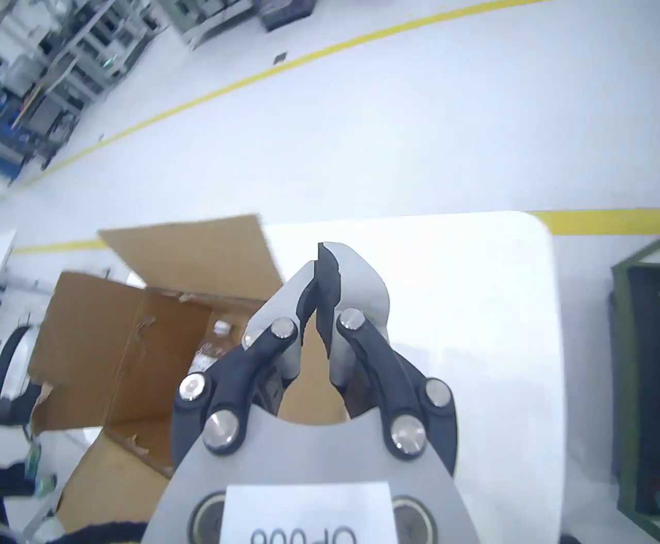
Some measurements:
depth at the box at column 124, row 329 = 1.3 feet
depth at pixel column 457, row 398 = 1.1 feet
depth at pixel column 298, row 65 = 5.8 feet
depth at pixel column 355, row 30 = 5.4 feet
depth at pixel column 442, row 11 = 4.6 feet
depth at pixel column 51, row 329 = 1.0 feet
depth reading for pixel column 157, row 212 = 6.1 feet
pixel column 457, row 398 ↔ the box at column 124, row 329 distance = 1.7 feet
